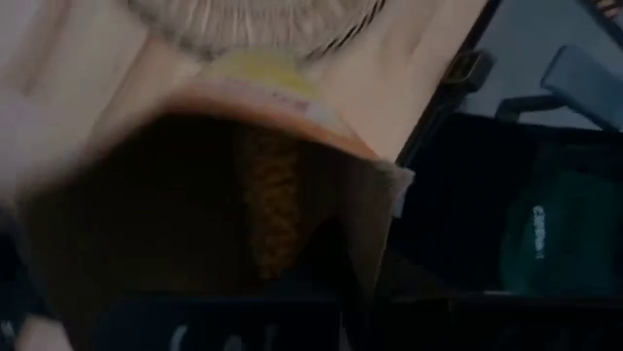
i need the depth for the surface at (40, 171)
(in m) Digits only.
0.32
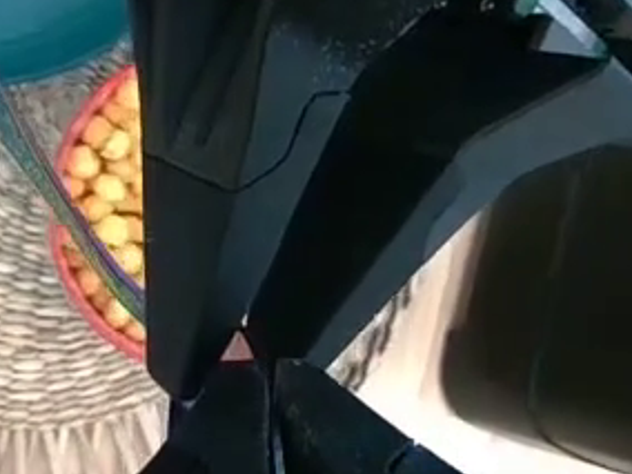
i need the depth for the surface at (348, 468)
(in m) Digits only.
0.07
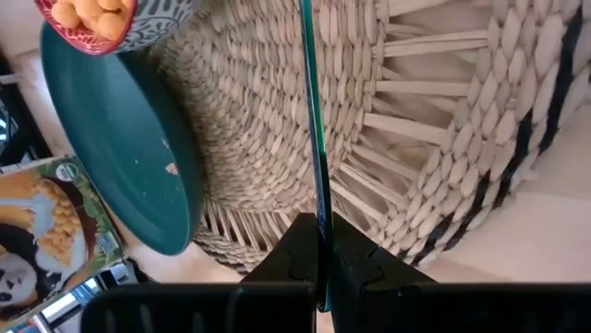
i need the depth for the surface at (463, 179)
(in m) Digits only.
0.11
